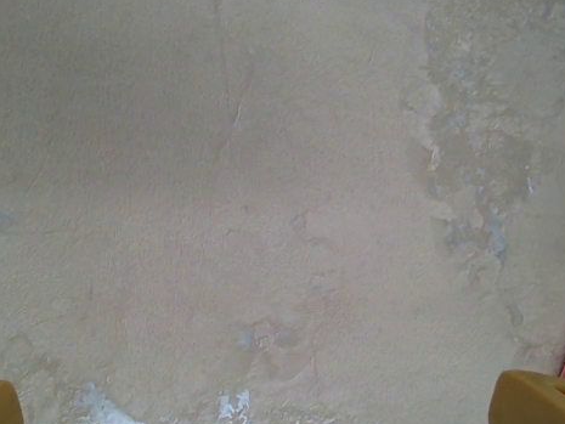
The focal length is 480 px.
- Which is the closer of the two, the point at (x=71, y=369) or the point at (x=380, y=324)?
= point at (x=71, y=369)
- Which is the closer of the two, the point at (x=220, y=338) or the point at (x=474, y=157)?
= point at (x=220, y=338)
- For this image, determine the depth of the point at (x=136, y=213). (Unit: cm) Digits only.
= 20.7
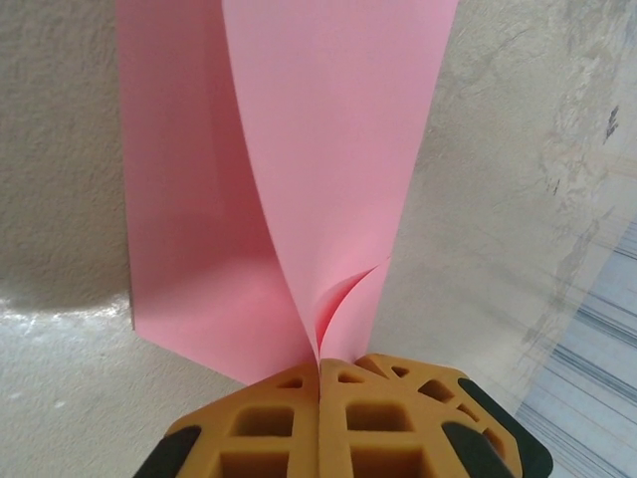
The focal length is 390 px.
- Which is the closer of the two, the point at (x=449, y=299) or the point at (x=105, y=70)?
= point at (x=105, y=70)
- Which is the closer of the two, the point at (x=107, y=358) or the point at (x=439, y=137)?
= point at (x=107, y=358)
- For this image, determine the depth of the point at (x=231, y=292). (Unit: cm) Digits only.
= 10.3
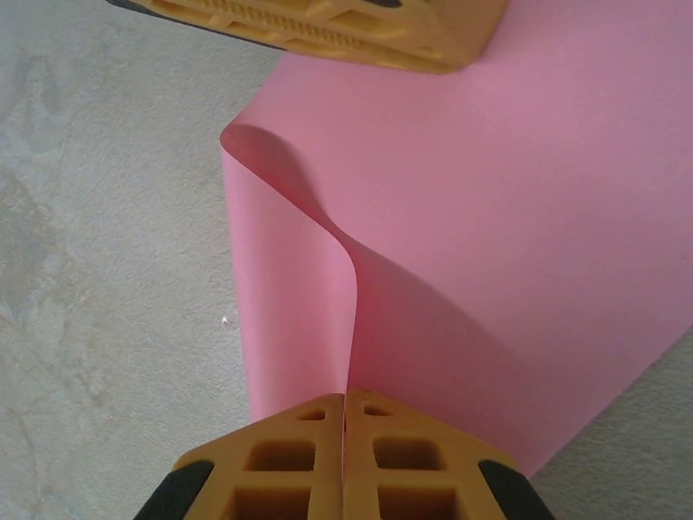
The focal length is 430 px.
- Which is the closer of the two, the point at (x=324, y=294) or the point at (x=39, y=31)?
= point at (x=324, y=294)
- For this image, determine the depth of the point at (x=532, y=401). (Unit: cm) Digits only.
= 7.9
